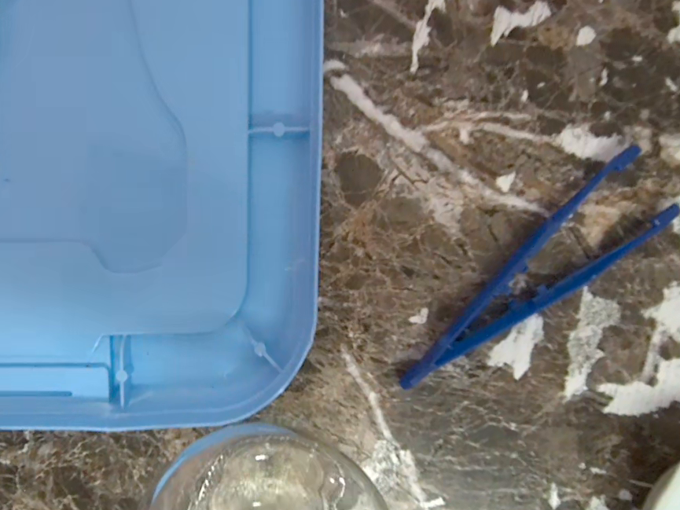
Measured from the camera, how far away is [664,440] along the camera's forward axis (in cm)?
20.3

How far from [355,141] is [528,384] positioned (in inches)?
4.00

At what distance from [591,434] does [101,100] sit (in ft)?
0.67

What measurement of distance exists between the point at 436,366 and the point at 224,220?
86 millimetres

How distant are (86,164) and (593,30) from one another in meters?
0.18

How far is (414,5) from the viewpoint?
0.631ft

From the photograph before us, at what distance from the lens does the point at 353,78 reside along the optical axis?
19.0 centimetres

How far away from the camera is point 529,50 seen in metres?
0.20

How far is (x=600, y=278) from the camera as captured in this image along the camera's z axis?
0.657 ft

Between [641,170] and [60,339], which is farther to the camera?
[641,170]

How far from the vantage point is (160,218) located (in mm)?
177

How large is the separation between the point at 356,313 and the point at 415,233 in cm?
3.3

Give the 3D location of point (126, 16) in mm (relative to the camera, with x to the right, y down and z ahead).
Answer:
(-72, -74, 176)

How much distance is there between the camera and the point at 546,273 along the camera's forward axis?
198 mm

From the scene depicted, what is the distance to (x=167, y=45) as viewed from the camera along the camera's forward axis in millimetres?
176

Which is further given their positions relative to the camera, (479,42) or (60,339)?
(479,42)

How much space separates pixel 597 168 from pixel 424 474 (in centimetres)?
11.7

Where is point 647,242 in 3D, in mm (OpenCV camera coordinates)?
(105, -3, 202)

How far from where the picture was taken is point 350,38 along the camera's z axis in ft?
0.62

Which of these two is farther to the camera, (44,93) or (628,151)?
(628,151)

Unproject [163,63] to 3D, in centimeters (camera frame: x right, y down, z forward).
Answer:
(-6.0, -5.9, 17.5)
